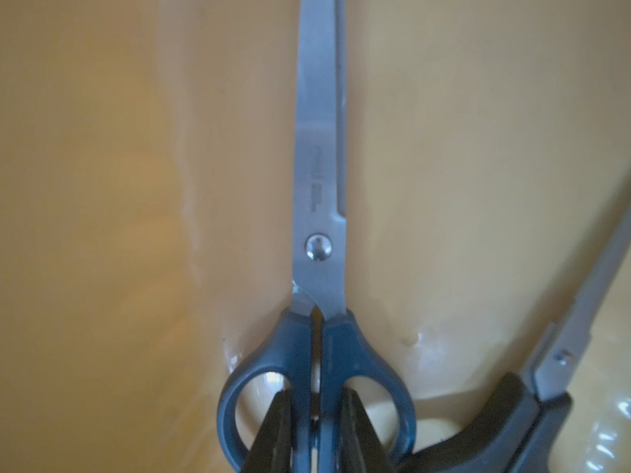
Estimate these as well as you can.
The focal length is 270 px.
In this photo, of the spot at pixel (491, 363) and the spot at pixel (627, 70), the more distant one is the spot at pixel (491, 363).
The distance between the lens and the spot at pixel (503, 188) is 7.9 cm.
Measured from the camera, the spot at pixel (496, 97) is 7.3 cm away.
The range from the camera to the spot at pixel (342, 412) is 7.9 cm.
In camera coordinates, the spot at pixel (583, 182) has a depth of 7.6 cm.
